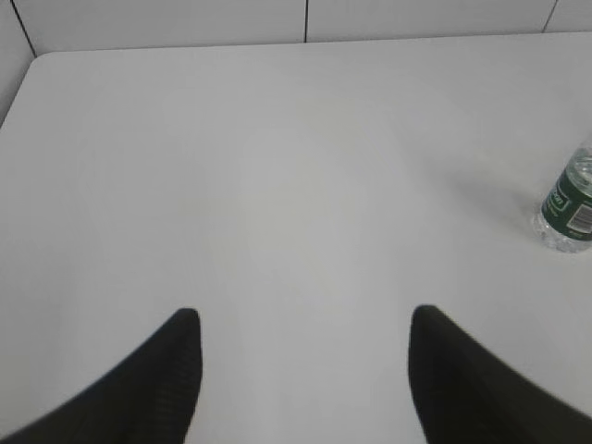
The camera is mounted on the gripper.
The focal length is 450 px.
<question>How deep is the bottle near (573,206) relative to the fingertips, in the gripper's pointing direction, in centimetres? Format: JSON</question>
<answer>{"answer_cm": 29.3}</answer>
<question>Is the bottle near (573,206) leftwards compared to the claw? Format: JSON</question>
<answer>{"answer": false}</answer>
